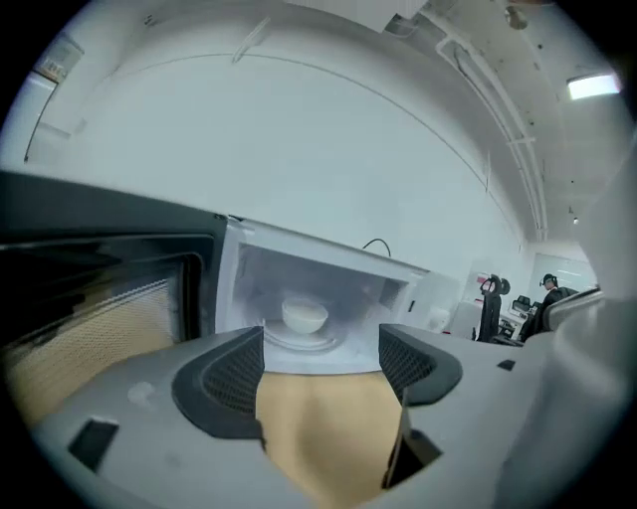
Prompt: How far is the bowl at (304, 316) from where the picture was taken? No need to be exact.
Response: 0.26 m.

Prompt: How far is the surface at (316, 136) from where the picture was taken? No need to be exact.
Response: 0.65 m.

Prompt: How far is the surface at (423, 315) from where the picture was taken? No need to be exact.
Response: 0.22 m.

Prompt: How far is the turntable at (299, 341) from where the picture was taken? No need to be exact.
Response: 0.25 m.

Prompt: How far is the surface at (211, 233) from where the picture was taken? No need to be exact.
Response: 0.12 m.

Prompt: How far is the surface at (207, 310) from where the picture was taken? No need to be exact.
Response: 0.14 m.

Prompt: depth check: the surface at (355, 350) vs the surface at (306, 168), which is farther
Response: The surface at (306, 168).

